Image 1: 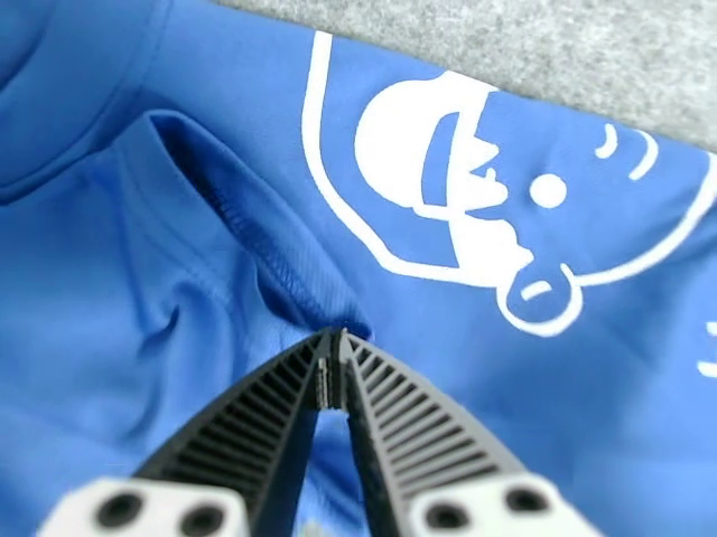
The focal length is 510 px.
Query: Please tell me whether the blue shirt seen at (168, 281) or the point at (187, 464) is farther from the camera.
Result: Measured from the camera, the farther of the blue shirt seen at (168, 281) and the point at (187, 464) is the blue shirt seen at (168, 281).
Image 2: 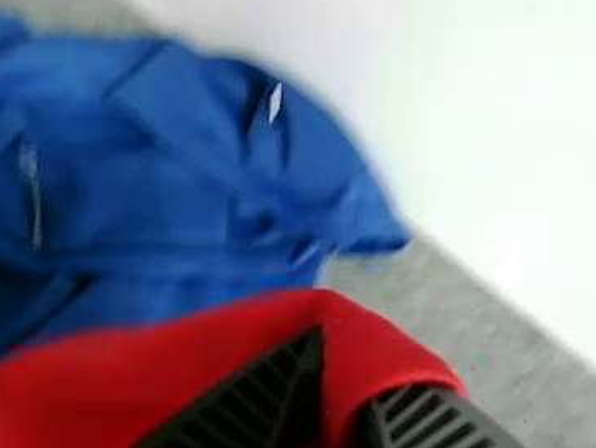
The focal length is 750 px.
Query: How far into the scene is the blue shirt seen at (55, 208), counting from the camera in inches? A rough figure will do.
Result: The blue shirt seen at (55, 208) is at a depth of 12 inches.
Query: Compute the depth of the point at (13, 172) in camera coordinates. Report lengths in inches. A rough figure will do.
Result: From the viewpoint of this photo, the point at (13, 172) is 12 inches away.
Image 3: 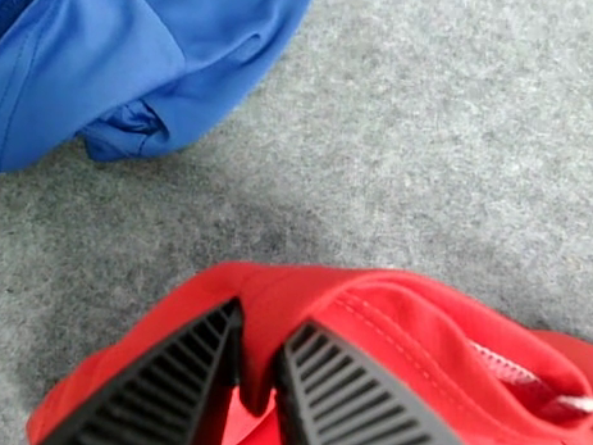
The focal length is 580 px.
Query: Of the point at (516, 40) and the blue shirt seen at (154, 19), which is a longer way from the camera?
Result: Between the point at (516, 40) and the blue shirt seen at (154, 19), the object deeper in the scene is the point at (516, 40).
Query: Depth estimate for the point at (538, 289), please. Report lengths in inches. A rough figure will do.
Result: Seen from the camera, the point at (538, 289) lies at a depth of 10 inches.
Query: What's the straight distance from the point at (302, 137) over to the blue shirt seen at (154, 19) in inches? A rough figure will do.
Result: A string stretched from the point at (302, 137) to the blue shirt seen at (154, 19) would measure 3 inches.
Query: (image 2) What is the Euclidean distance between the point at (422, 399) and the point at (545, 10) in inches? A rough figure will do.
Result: Taking depth into account, the point at (422, 399) and the point at (545, 10) are 9 inches apart.
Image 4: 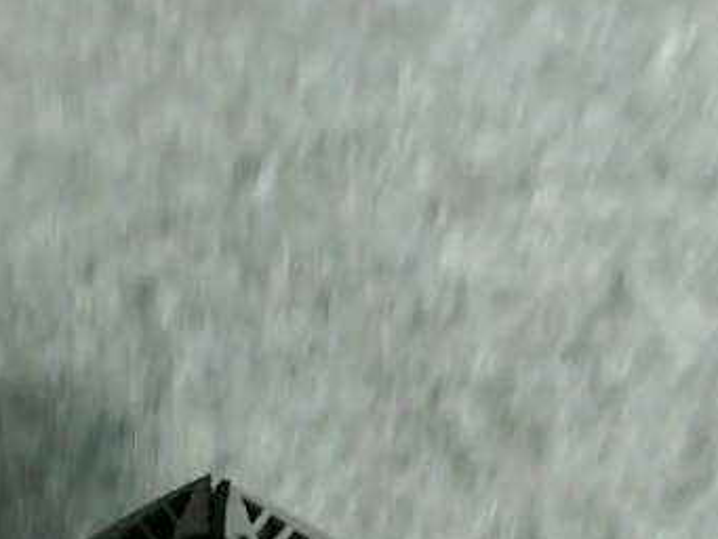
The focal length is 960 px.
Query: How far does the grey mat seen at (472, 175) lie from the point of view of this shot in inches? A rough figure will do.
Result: Measured from the camera, the grey mat seen at (472, 175) is 6 inches away.
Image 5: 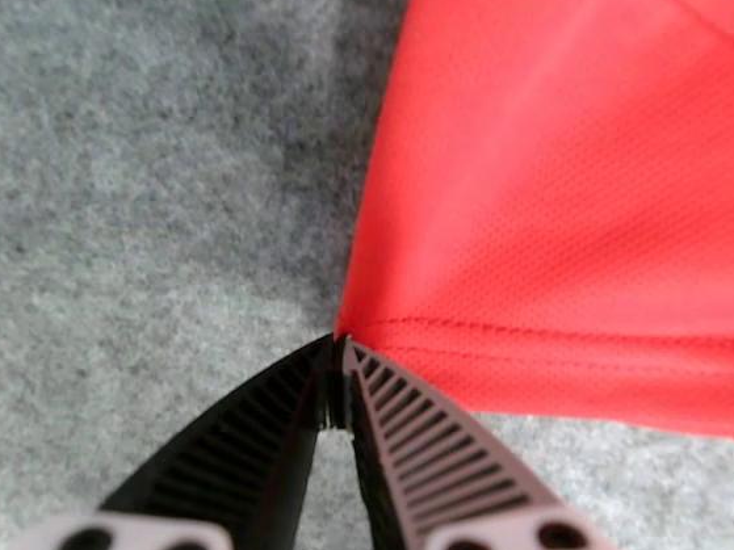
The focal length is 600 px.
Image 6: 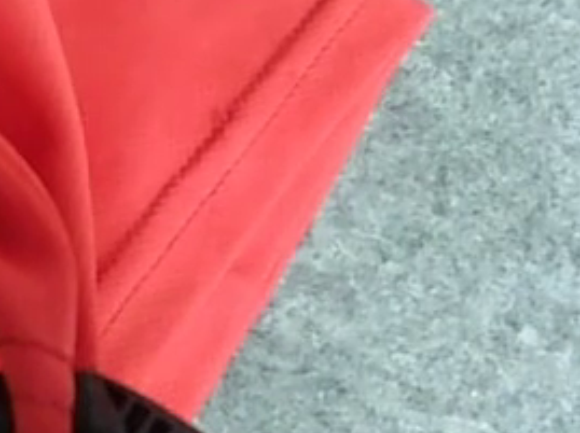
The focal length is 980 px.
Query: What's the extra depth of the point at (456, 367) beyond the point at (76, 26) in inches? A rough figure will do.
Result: From the viewpoint, the point at (456, 367) is farther than the point at (76, 26) by approximately 2 inches.
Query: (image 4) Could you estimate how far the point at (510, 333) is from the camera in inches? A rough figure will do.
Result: From where the picture was taken, the point at (510, 333) is about 6 inches away.
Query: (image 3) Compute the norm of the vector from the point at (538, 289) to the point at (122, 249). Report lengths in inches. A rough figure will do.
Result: The actual distance between the point at (538, 289) and the point at (122, 249) is close to 7 inches.
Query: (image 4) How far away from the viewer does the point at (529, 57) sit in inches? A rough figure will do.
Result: From the lens, the point at (529, 57) is about 6 inches away.
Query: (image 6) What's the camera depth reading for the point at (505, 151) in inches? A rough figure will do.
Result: The point at (505, 151) lies at roughly 9 inches from the camera.
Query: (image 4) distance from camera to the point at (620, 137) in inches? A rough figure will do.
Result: By my estimate, the point at (620, 137) is 6 inches from the camera.
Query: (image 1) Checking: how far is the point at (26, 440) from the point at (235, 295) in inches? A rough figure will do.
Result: In the real scene, the point at (26, 440) and the point at (235, 295) are separated by 3 inches, point to point.
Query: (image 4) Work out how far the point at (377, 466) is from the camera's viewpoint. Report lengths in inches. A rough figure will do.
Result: The z-distance from the camera to the point at (377, 466) is 6 inches.
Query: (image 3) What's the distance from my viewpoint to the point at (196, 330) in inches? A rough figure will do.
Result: The point at (196, 330) is at a depth of 5 inches.
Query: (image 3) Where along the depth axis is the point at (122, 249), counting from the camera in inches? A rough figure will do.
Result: The camera is separated from the point at (122, 249) by 9 inches.
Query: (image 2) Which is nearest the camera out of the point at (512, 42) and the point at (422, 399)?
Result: Measured from the camera, the closer of the point at (512, 42) and the point at (422, 399) is the point at (422, 399).
